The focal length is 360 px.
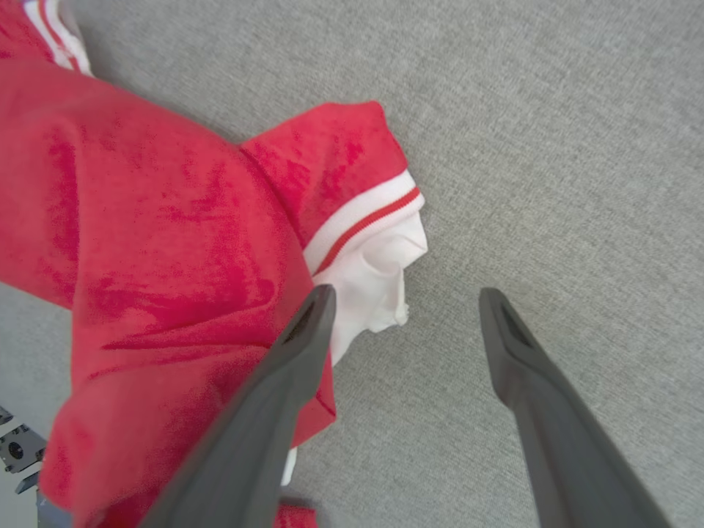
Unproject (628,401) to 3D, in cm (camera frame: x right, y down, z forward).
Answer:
(11.3, 5.6, 13.4)

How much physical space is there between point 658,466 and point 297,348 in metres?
0.17

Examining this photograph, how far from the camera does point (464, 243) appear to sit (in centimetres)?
13.8

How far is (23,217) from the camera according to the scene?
0.13 metres

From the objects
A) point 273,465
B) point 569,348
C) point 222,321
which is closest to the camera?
point 273,465

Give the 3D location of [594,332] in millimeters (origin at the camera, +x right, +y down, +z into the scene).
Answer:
(96, 27, 133)

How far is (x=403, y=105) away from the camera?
136 mm

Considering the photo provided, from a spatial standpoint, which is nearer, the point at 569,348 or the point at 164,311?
the point at 164,311

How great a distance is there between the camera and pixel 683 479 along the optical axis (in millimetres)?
134

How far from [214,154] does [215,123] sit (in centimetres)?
4.5

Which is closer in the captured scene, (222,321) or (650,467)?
(222,321)

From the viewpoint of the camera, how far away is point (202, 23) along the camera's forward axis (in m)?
0.15

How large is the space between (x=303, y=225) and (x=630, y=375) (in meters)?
0.14

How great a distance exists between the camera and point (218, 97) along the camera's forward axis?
15.1cm

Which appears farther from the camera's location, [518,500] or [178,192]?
[518,500]

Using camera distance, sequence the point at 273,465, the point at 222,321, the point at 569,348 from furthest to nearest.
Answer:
the point at 569,348 > the point at 222,321 > the point at 273,465

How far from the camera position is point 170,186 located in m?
0.11

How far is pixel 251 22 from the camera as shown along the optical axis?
14.4 centimetres

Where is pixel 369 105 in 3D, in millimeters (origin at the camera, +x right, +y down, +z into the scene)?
(6, -52, 116)

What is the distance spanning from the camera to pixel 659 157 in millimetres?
122

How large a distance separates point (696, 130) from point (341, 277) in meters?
0.14

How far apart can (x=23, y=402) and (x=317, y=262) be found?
213mm

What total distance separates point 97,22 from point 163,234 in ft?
0.38
